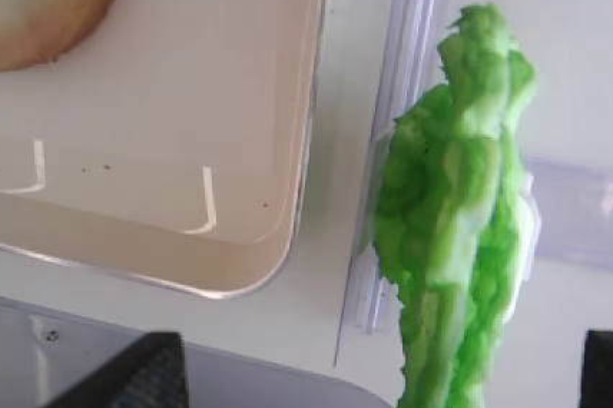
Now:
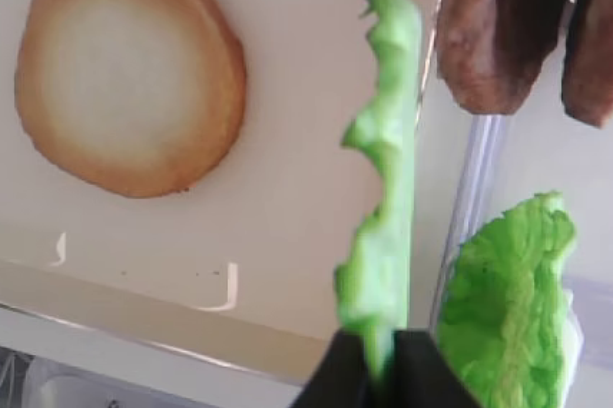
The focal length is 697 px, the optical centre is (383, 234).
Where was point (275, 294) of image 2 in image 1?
[181, 191]
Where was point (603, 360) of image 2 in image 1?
[570, 257]
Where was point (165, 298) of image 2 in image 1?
[50, 200]
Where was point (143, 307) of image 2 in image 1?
[23, 211]
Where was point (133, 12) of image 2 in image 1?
out of view
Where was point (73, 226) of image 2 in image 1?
out of view
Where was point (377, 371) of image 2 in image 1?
on the gripper
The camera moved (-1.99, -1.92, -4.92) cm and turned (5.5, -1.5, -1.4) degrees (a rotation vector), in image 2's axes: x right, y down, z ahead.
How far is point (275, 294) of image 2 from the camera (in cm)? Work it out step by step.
Match in image 1: (181, 191)
Lens distortion: small
Corrected for the turn = (181, 191) rotated by (-5.5, 1.5, 1.4) degrees = (201, 253)
Disparity in x = 201 - 275 = -74 px
Pixels from centre = 201 - 383 = -182 px
Depth = (focal length * move right - pixels from centre * move ahead) / disparity = (697 * (-1.99) - (-182) * (-4.92)) / (-74) = (-1387.03 - 895.44) / (-74) = -2282.47 / (-74) = 30.8 cm
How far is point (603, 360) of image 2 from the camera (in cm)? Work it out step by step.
Match in image 1: (570, 257)
Lens distortion: small
Corrected for the turn = (570, 257) rotated by (-5.5, 1.5, 1.4) degrees = (590, 330)
Disparity in y = 330 - 360 = -30 px
Pixels from centre = 330 - 234 = 96 px
Depth = (focal length * move down - pixels from centre * move ahead) / disparity = (697 * (-1.92) - 96 * (-4.92)) / (-30) = (-1338.24 - (-472.32)) / (-30) = -865.92 / (-30) = 28.9 cm
